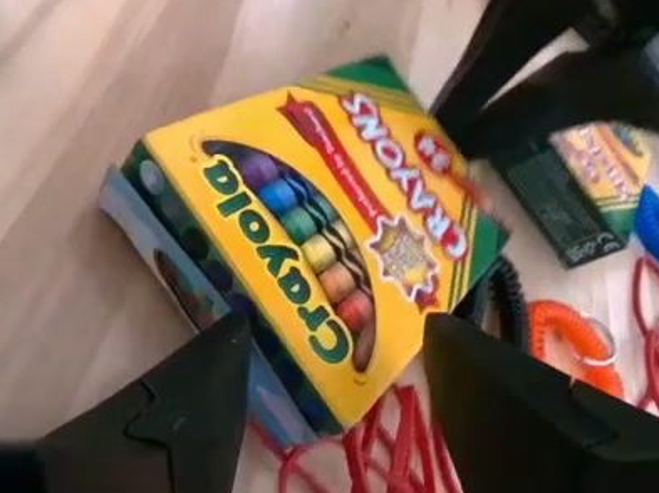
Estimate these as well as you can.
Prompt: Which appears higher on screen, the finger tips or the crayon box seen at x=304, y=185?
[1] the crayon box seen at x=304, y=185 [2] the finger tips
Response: [1]

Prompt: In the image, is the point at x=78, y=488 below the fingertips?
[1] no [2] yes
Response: [2]

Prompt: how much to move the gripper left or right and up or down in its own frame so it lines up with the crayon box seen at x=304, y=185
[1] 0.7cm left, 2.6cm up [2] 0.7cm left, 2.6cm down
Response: [1]

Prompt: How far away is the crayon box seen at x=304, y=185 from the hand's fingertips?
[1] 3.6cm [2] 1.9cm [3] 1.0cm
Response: [1]

